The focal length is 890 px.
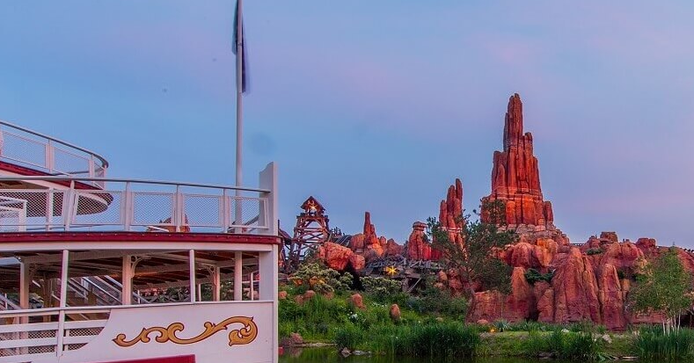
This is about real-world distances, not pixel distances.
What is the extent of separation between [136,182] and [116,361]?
8.91 ft

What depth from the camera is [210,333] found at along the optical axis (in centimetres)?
1358

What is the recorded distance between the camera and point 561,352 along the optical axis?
95.9 ft

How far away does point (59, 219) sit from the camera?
48.9 ft

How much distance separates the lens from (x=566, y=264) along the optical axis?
4778 cm

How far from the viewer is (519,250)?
178 ft

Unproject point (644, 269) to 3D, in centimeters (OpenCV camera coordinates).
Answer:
(1503, 445, 4479)

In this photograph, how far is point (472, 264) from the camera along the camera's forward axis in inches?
1976

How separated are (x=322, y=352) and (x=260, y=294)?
19.3m

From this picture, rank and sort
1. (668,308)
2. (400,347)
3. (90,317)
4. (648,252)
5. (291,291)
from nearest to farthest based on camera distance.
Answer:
(90,317)
(400,347)
(668,308)
(291,291)
(648,252)

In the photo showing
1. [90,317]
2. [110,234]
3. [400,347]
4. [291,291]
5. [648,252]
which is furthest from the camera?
[648,252]

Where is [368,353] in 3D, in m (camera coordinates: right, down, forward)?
(0.74, 6.03, 31.11)

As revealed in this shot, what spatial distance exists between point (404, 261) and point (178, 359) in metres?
43.7

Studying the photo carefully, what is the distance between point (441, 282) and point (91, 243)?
3945 centimetres

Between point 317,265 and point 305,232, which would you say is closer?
point 317,265

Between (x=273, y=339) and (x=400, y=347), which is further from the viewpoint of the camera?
(x=400, y=347)

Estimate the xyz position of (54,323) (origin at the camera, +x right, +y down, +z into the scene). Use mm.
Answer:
(-4276, 2080, 12998)

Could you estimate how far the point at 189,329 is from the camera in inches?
530

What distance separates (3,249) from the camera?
13.2 metres

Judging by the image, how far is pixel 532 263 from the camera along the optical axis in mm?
54010

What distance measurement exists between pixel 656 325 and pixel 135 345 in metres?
29.2

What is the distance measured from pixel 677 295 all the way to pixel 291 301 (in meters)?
17.8
